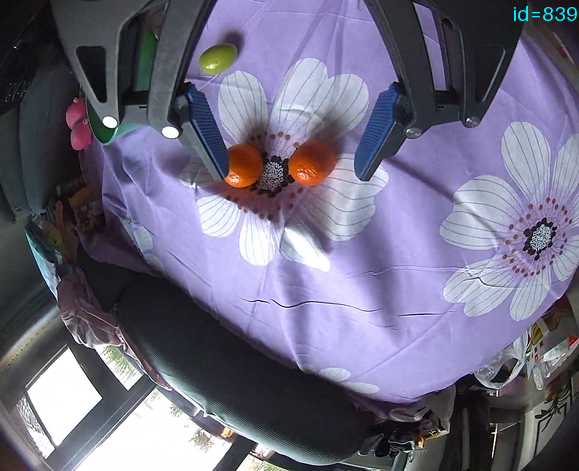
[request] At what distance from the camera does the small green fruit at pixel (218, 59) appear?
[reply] ~0.162 m.
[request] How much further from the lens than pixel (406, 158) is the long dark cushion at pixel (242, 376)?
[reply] ~0.268 m.
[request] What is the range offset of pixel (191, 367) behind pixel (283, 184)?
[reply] ~0.186 m.
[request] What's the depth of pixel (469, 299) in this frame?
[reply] ~0.185 m.
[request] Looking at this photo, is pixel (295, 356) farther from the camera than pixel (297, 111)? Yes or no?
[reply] Yes.
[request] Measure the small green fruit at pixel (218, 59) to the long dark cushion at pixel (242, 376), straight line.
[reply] ~0.555 m.
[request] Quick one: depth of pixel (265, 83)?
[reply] ~0.185 m.
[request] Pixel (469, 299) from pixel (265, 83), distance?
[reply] ~0.323 m.
